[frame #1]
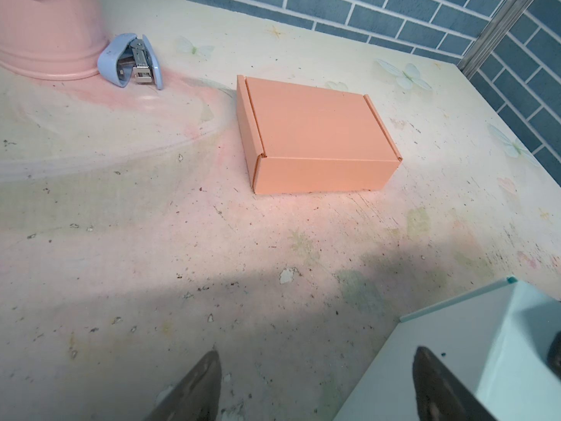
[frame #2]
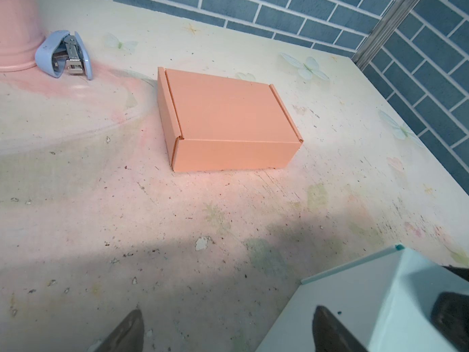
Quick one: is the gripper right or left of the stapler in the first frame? right
